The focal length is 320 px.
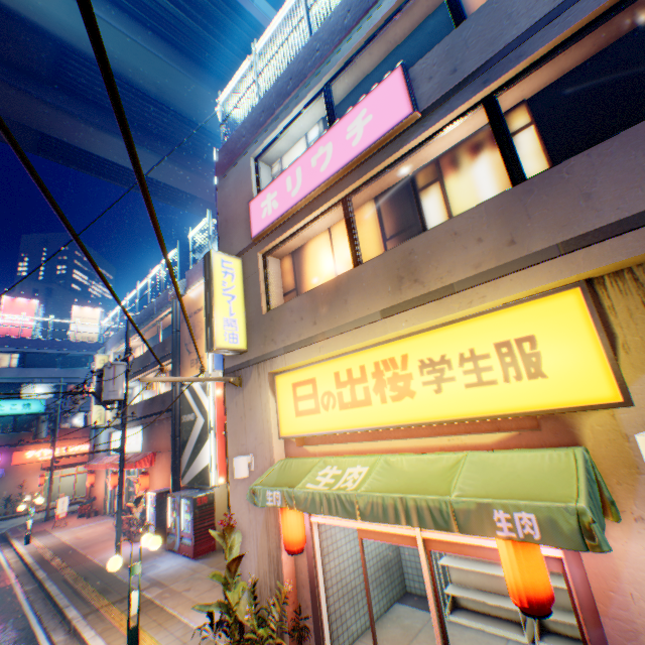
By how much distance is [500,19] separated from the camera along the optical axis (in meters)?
4.57

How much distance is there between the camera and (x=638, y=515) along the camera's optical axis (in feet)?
10.7

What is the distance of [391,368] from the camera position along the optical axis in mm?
5219

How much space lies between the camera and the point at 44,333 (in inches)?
2827

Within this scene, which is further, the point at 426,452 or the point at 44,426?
the point at 44,426

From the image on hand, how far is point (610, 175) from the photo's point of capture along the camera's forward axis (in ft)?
11.5

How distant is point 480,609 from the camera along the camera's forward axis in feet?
21.7

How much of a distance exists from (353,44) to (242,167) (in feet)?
13.4

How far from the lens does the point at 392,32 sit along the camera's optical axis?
645 cm

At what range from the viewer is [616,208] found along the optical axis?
345cm

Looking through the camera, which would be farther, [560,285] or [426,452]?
[426,452]

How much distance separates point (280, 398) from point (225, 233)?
526 centimetres

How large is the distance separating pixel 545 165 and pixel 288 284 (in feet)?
18.0

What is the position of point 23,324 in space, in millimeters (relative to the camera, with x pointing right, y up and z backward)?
(-31098, -157, -33562)

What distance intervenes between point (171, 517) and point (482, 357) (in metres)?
14.8

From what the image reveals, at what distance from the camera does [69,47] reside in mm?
16750

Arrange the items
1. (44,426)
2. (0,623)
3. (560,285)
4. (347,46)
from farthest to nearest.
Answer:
(44,426), (0,623), (347,46), (560,285)

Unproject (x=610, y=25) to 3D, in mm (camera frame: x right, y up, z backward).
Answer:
(3564, 3676, -3994)

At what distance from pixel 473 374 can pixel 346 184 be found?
4188 millimetres

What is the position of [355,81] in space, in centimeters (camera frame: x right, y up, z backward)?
(74, 545, -729)

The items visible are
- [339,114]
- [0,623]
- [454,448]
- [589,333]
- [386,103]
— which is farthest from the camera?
[0,623]

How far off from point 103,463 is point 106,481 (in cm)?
339
